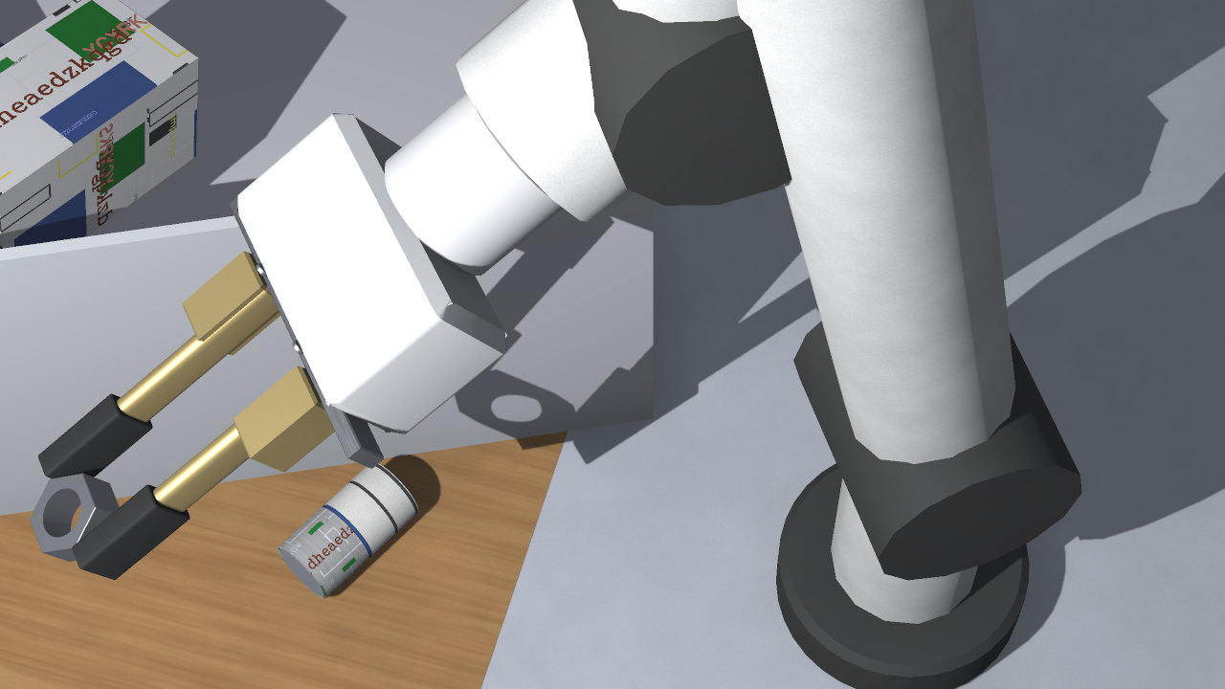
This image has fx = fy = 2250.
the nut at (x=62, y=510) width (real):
2.9 centimeters
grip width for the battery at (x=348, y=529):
3.2 centimeters
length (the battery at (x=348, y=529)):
6.5 centimeters
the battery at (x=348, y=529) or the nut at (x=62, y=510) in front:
The nut
